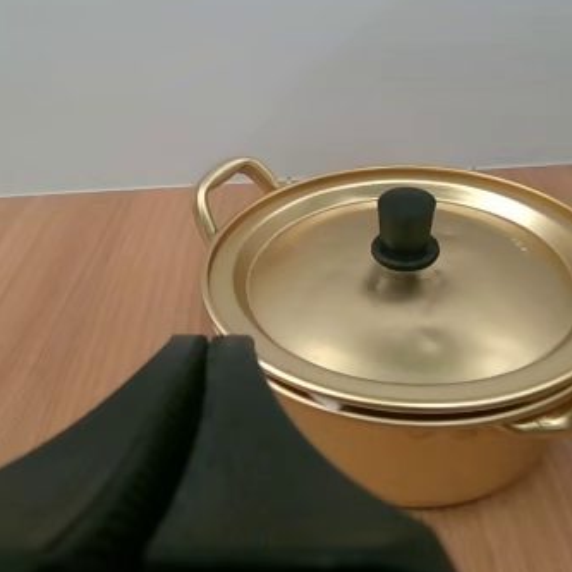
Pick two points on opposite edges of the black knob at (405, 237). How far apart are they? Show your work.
True size ~ 3.2 cm
Opposite edges: (405, 188), (405, 270)
Apparent size = 270 - 188 = 82 px
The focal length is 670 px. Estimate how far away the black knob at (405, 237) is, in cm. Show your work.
Distance = focal length * true size / apparent size = 670 * 3.2 / 82 = 26.1 cm
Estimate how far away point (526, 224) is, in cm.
30.0
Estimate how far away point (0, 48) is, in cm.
46.1
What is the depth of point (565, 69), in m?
0.46
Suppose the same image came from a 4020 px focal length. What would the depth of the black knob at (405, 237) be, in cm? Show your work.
Distance = focal length * true size / apparent size = 4020 * 3.2 / 82 = 156.9 cm
